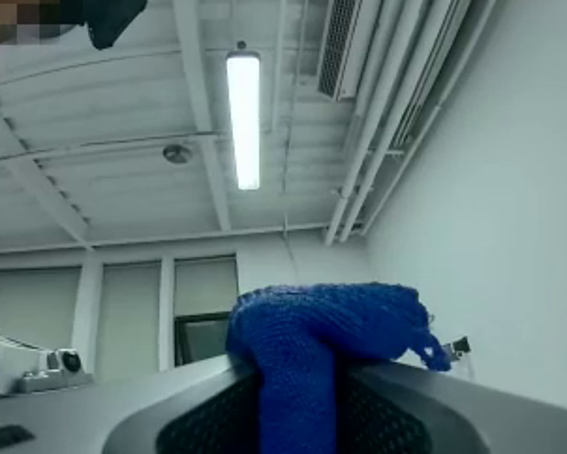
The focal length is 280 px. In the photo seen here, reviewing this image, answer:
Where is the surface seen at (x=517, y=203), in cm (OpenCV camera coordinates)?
(124.6, -11.7, 123.2)

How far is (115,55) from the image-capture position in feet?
5.002

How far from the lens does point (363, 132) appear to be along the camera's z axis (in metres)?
1.908

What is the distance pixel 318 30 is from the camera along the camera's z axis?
5.129 ft

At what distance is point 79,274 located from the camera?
10.021 feet

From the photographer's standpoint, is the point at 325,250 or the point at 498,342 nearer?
the point at 498,342

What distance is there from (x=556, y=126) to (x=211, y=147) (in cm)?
212.4

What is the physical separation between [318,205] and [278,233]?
0.587 m

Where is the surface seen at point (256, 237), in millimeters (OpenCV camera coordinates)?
(-325, 123, 3359)

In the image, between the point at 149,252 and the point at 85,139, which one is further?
the point at 149,252

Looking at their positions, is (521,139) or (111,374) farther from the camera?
(111,374)

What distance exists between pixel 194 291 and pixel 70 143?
6.446ft

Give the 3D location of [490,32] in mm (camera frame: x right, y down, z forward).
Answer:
(1163, -1102, 1163)

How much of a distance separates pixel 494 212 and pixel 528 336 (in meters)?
0.731

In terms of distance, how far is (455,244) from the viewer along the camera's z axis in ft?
5.889

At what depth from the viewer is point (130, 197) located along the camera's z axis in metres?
2.696

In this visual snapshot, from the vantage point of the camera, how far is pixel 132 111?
1909 mm

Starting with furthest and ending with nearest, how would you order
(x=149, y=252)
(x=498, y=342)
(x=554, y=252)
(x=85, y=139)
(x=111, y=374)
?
(x=149, y=252)
(x=111, y=374)
(x=85, y=139)
(x=498, y=342)
(x=554, y=252)

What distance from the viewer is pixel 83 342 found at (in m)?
2.603

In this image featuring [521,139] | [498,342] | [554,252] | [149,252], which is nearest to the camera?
[554,252]

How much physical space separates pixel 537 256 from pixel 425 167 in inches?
44.74

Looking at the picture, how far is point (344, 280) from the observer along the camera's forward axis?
3117mm

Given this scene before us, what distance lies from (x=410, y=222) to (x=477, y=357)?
123.0cm
